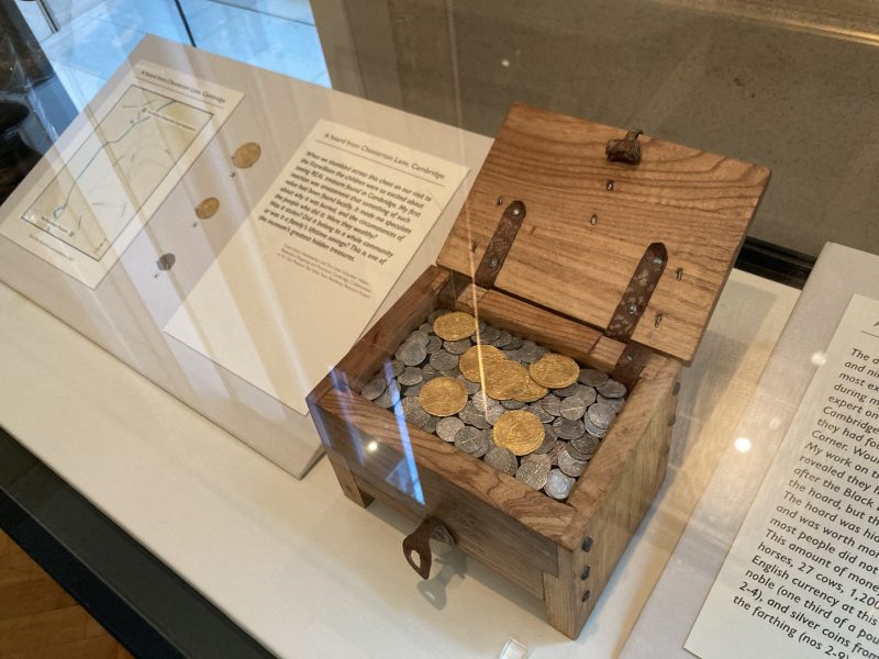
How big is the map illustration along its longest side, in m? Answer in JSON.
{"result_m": 0.171}
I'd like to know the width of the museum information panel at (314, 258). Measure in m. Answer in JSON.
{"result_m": 0.127}
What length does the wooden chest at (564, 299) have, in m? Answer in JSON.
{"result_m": 0.310}
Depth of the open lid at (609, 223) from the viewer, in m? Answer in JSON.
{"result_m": 0.768}
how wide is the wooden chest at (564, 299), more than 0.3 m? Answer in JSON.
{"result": false}
